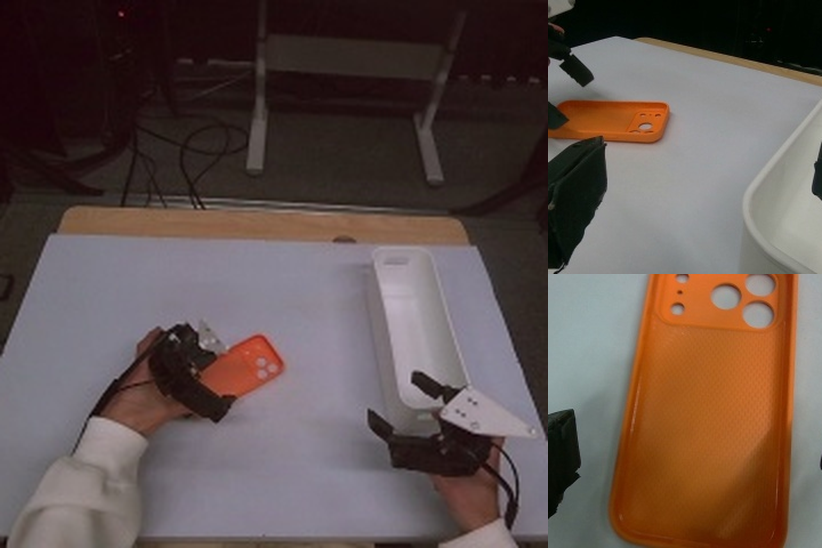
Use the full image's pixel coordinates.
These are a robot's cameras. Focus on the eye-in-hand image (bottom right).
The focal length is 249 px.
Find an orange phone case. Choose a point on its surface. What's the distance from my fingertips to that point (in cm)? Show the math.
Where the fingertips would meet: at (697, 427), depth ~ 11.4 cm
Orange phone case: at (709, 415), depth ~ 12.1 cm
Forward = object depth - fingertip depth = 12.1 - 11.4 = 0.7 cm
Right of the fingertips ~ 0.6 cm
Down from the fingertips ~ -0.5 cm
Distance = sqrt(forward**2 + right**2 + down**2) = sqrt(0.7**2 + 0.6**2 + (-0.5)**2) = 1.0 cm
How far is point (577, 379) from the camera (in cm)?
13.2
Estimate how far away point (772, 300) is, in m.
0.133
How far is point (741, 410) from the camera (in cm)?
12.1
